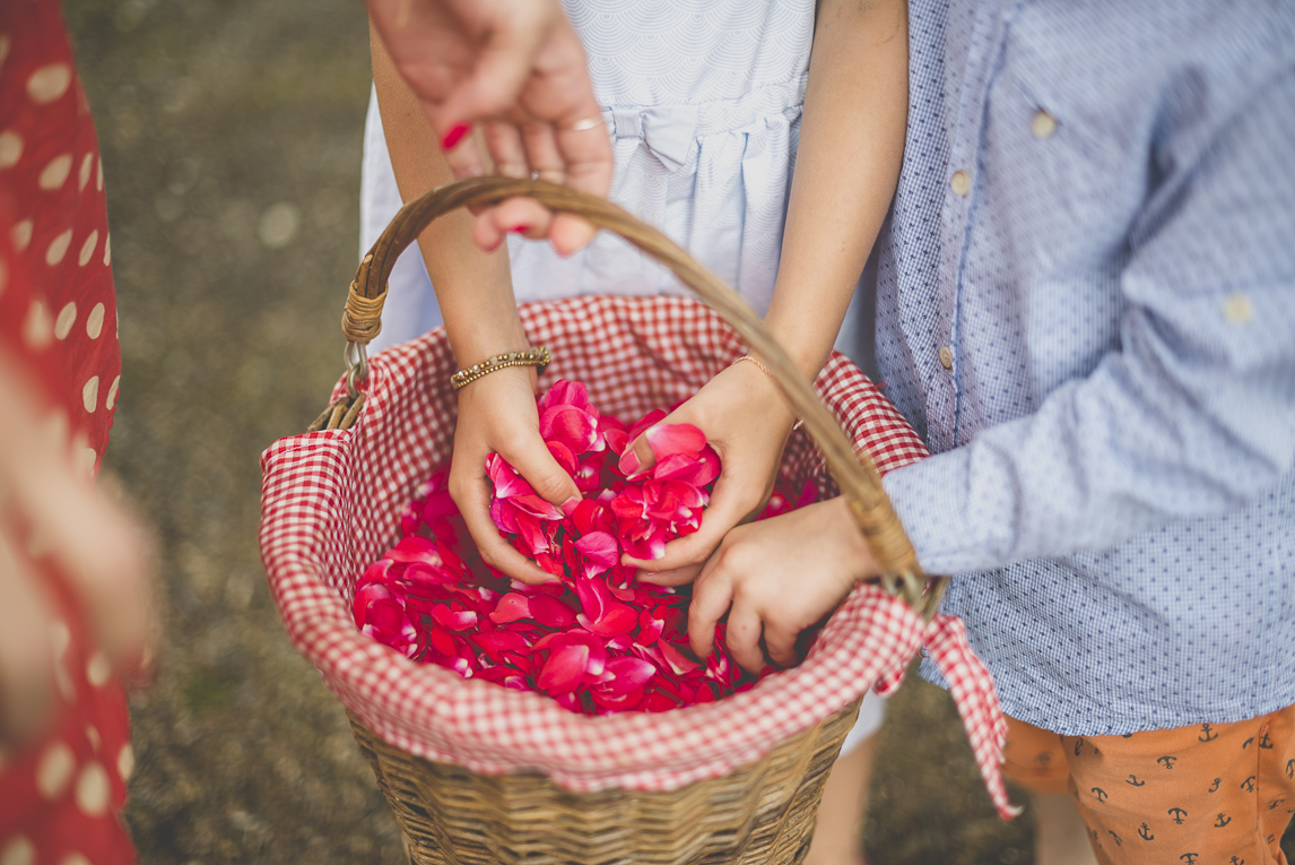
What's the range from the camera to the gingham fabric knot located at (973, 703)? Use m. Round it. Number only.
0.50
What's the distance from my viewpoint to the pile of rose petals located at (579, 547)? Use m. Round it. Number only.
0.58
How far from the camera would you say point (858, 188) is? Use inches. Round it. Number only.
23
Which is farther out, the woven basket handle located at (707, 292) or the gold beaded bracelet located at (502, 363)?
gold beaded bracelet
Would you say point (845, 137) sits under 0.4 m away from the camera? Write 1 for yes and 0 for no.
0
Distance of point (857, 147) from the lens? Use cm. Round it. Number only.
59
